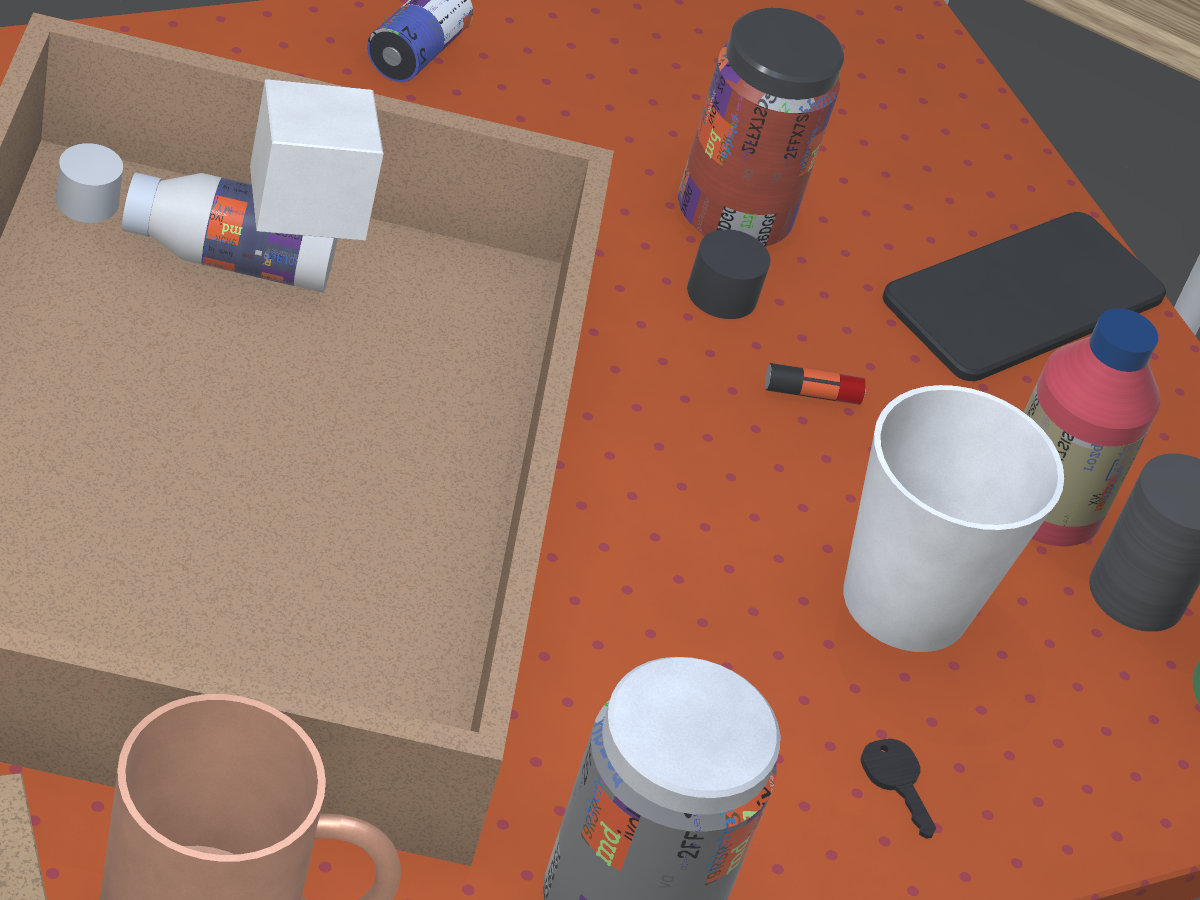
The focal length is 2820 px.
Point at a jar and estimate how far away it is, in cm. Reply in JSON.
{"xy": [762, 125], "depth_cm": 144.9}
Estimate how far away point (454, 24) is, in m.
1.563
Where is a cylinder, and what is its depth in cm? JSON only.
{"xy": [89, 183], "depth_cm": 140.6}
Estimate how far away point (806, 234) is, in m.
1.537
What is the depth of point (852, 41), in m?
1.667
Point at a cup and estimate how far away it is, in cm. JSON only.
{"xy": [959, 474], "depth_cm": 134.8}
